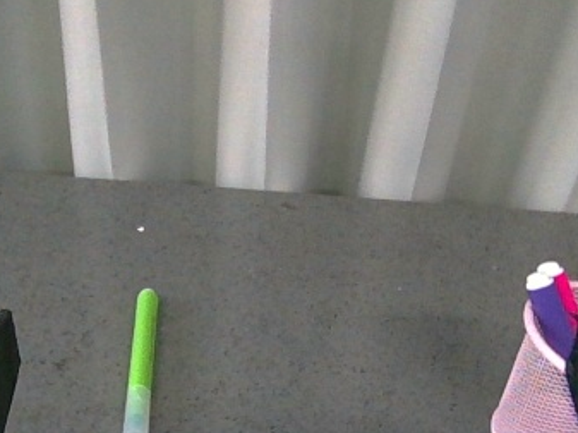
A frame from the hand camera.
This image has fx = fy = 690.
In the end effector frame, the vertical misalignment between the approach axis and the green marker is 10.2 in down.
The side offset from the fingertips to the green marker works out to 2.5 in left.
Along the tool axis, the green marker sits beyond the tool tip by 9.4 in.
